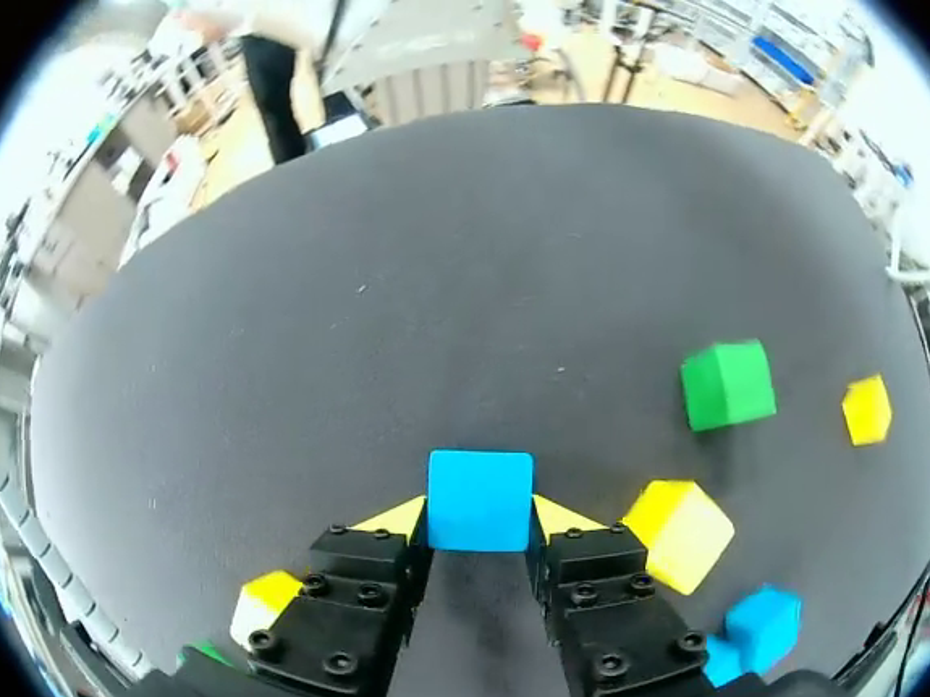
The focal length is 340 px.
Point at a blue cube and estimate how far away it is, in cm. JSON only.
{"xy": [481, 500], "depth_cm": 8.9}
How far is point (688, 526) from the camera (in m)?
0.091
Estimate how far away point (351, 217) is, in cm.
15.4
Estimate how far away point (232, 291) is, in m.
0.143
